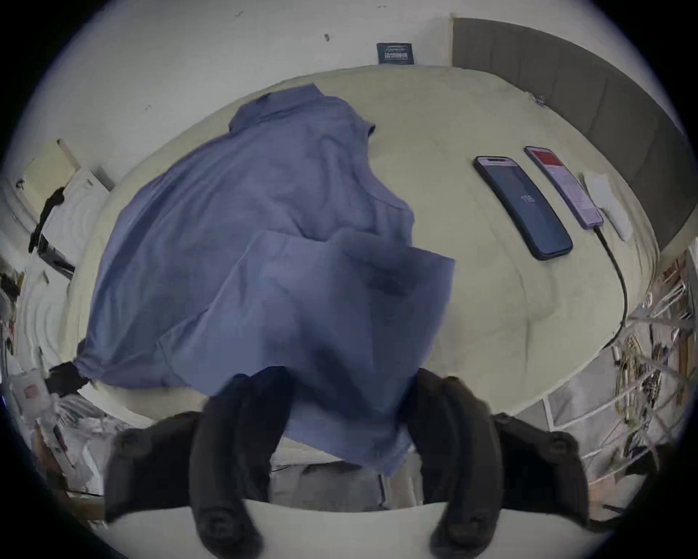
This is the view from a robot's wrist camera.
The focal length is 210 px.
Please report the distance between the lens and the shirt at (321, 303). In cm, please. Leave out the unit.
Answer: 17.4
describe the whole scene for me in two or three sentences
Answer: A wide fisheye view looks down on a pale cushioned surface with a blue-purple garment spread over its left and middle, partly folded over near the gripper. Two phones lie on the right, one with a cord running off the edge, next to a small white item and a grey padded panel. Clutter and white racks are visible around the edges, with dark gripper fingers at the bottom.
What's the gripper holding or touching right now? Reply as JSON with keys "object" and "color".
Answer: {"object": "cloth garment", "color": "blue-purple"}
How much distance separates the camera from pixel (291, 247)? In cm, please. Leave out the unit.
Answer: 20.4
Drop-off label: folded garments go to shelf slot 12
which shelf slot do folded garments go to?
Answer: Slot 12
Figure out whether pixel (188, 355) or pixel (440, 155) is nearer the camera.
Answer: pixel (188, 355)
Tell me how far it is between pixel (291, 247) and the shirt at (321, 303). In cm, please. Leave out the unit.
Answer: 7.1
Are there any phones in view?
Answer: Yes, there are.
